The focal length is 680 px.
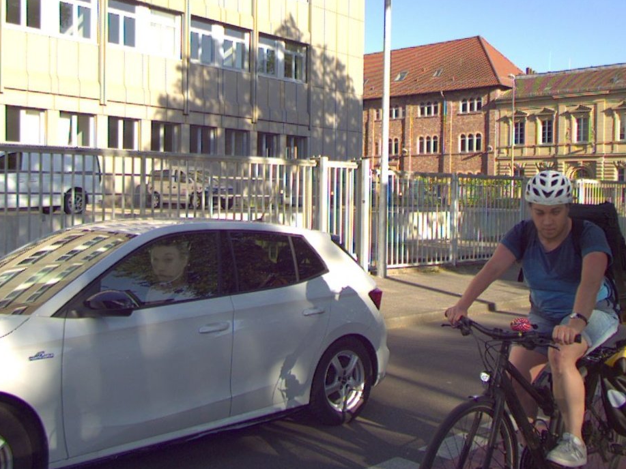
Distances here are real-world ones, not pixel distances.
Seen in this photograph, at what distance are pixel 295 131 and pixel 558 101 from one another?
30109 millimetres

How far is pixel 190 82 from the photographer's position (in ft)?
108

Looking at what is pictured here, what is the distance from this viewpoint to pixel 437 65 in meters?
68.5

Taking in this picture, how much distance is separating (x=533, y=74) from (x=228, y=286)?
64692 mm

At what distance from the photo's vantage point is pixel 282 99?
38.2 m

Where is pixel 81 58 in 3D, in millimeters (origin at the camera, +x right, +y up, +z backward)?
(-10076, 7364, -28490)

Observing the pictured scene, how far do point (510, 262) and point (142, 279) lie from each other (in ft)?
8.69

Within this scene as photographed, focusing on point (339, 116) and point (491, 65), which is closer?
point (339, 116)

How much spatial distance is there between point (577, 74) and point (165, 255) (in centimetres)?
6288

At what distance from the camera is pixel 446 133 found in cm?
6584

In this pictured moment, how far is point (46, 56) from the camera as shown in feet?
89.3

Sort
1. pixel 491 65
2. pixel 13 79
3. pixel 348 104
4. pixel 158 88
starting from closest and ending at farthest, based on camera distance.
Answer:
1. pixel 13 79
2. pixel 158 88
3. pixel 348 104
4. pixel 491 65

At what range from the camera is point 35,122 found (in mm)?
27625

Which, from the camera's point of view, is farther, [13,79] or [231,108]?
[231,108]

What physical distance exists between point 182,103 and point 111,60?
4.20 m

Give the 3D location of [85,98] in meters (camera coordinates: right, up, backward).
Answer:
(-9.89, 5.69, -28.60)

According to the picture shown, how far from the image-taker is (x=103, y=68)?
29099mm

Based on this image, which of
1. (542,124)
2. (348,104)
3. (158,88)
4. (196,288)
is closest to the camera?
(196,288)

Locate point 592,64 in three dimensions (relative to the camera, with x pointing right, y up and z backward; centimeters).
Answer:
(2467, 1455, -6132)

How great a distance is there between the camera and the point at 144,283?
188 inches

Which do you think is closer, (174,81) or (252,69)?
(174,81)

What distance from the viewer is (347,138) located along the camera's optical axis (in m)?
42.6

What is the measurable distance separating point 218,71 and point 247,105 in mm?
2388
